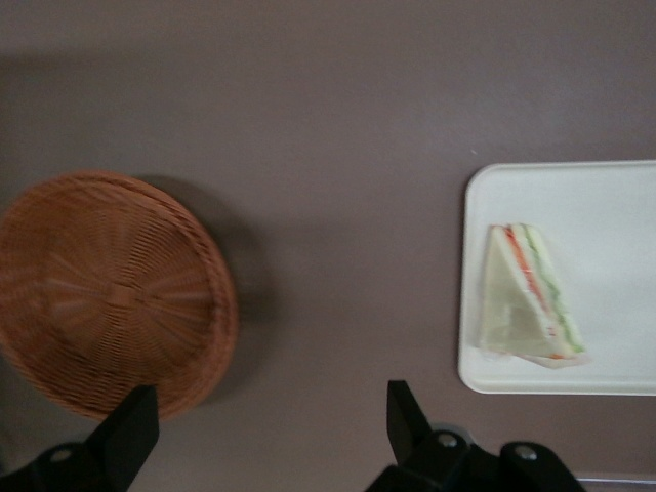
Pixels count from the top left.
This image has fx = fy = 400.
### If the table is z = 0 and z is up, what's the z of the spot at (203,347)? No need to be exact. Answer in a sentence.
The spot at (203,347) is 0.02 metres above the table.

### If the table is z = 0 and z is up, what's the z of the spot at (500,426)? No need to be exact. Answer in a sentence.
The spot at (500,426) is 0.00 metres above the table.

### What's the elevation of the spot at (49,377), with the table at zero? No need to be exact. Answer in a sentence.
Relative to the table, the height of the spot at (49,377) is 0.04 metres.

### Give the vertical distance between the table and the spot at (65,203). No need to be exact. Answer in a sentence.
Measured up from the table, the spot at (65,203) is at 0.03 metres.

